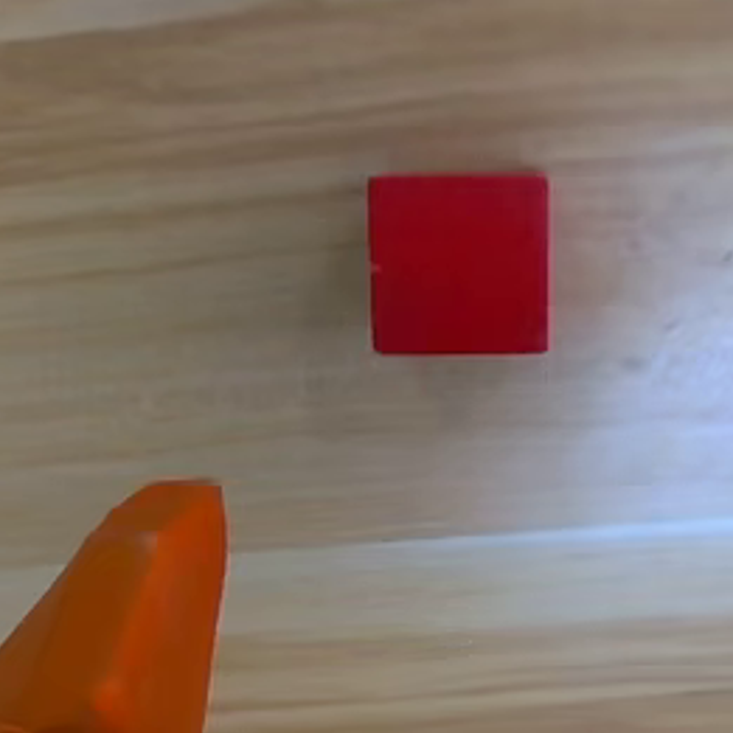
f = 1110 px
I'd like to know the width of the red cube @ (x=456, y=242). About 1.6 in.
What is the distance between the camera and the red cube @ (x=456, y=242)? About 9.7 in.
